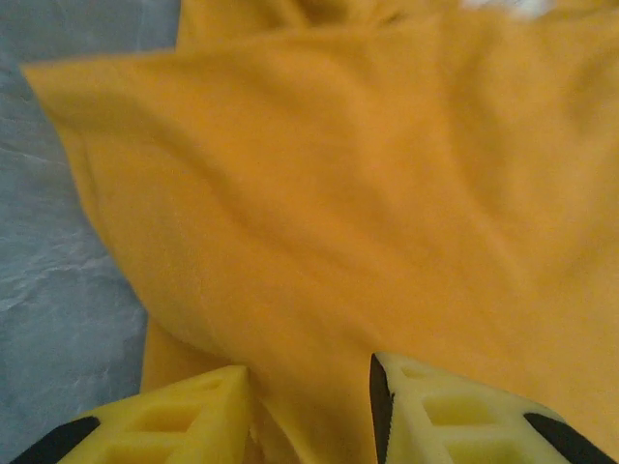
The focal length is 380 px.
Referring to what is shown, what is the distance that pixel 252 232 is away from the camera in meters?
0.144

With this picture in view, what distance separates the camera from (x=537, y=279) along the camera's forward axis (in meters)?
0.175

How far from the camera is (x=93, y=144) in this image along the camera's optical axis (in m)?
0.128

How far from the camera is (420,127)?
0.166 m

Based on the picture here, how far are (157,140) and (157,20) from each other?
4.1 cm

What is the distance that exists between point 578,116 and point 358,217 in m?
0.129

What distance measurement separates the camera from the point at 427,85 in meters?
0.167

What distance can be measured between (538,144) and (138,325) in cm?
18.7

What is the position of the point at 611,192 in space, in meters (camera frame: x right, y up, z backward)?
(0.151, 0.020, -0.185)

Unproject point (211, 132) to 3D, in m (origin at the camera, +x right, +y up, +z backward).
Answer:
(-0.035, 0.037, -0.141)

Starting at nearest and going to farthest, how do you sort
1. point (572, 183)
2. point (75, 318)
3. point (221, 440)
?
point (221, 440)
point (75, 318)
point (572, 183)

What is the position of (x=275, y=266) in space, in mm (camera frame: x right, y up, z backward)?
(-11, -13, -144)

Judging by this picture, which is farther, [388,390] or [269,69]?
[269,69]

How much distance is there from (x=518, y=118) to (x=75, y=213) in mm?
187

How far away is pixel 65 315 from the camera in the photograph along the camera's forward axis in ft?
0.370

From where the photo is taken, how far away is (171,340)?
5.00 inches

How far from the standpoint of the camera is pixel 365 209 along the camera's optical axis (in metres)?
0.156

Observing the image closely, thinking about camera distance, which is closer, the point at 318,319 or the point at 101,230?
the point at 101,230

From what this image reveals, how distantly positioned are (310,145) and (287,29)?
0.147 ft

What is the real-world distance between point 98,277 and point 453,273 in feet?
0.446

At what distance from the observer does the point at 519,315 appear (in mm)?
170

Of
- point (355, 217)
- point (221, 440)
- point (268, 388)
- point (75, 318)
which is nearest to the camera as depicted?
point (221, 440)
